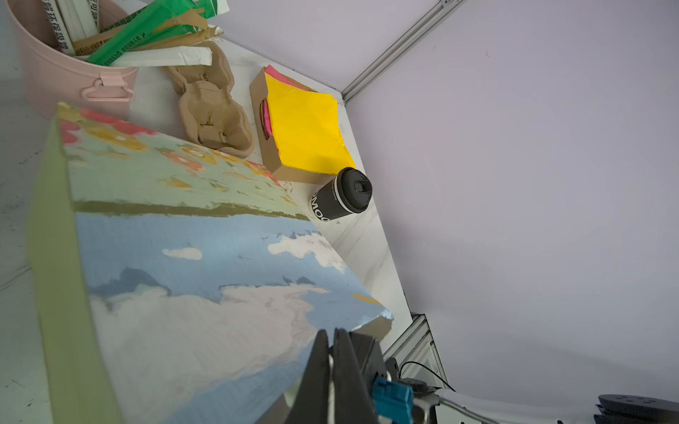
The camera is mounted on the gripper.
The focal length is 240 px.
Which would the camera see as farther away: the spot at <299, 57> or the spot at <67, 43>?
The spot at <299, 57>
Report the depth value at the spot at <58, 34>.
237 mm
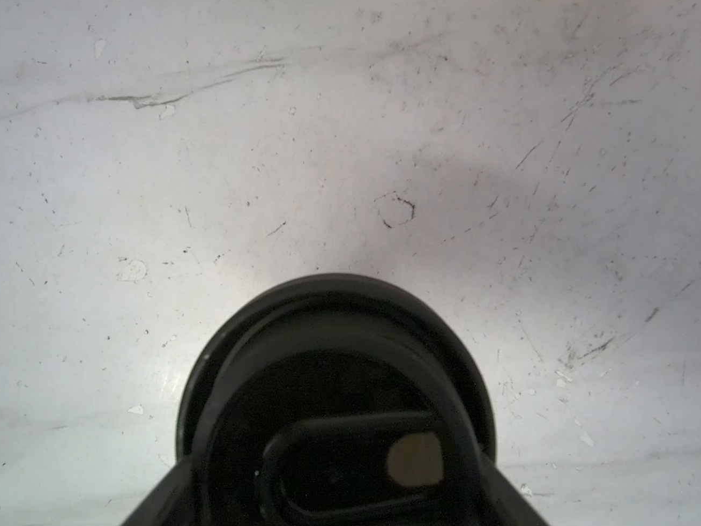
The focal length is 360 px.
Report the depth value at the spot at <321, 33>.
219 mm
